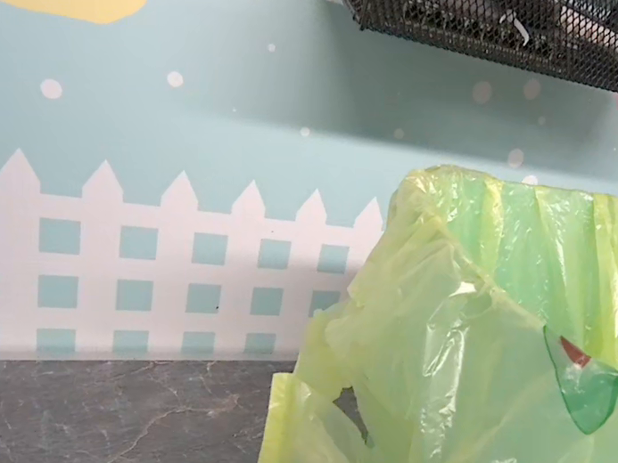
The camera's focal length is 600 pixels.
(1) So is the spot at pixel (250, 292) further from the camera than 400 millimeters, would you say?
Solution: Yes.
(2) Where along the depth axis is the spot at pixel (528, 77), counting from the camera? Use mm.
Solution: Depth: 601 millimeters.
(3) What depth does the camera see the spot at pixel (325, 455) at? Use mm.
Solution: 243 millimeters or so.
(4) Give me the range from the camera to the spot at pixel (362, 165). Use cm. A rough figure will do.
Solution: Its depth is about 60 centimeters.
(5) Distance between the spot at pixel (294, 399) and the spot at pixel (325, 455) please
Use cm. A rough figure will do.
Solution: Approximately 3 centimeters.
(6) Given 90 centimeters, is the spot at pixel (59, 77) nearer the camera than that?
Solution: Yes.
